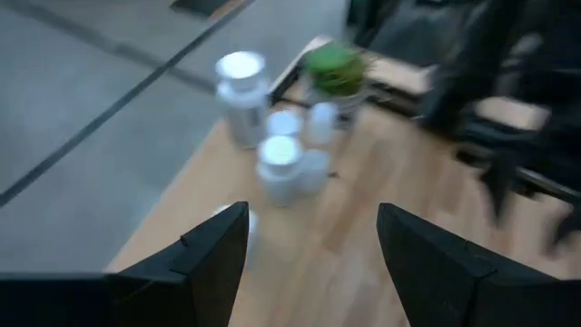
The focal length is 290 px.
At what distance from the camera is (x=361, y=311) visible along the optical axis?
45.4cm

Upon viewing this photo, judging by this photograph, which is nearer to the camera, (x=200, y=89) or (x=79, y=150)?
(x=79, y=150)

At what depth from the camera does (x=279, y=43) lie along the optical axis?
1.996 meters

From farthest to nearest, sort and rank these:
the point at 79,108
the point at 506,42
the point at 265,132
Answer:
the point at 79,108, the point at 506,42, the point at 265,132

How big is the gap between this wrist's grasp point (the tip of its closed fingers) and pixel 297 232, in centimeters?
26.7

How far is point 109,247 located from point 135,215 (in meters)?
0.157

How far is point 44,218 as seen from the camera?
1.262 m

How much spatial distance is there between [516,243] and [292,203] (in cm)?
42.7

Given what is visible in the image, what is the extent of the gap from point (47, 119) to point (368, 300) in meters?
1.908

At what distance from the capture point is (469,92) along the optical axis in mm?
580

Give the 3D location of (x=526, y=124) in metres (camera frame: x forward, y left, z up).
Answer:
(0.584, -0.471, 0.083)

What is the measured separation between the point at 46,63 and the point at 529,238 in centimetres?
254.0

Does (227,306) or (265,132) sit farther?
(265,132)

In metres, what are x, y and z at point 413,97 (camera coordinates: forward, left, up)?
(0.690, -0.285, 0.161)

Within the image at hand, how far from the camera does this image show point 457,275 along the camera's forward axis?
0.211 ft

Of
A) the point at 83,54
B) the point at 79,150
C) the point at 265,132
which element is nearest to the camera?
the point at 265,132

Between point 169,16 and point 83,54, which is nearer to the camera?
point 83,54

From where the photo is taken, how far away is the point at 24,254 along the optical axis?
1.177 metres

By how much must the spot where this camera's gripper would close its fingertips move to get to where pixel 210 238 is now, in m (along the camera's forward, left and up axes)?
(-0.036, 0.031, 0.001)

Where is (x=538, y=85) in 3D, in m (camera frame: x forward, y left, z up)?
(0.511, -0.434, 0.141)

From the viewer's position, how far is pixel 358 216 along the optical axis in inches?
21.31

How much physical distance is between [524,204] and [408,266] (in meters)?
0.625

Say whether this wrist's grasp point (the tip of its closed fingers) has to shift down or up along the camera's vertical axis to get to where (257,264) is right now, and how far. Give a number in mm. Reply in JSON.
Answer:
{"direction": "down", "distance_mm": 99}

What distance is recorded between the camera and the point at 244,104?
363 mm

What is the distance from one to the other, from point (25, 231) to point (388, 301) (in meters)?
1.495

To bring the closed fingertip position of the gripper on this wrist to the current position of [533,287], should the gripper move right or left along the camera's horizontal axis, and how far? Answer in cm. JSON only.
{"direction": "right", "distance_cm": 2.9}

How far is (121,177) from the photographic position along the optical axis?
4.543 feet
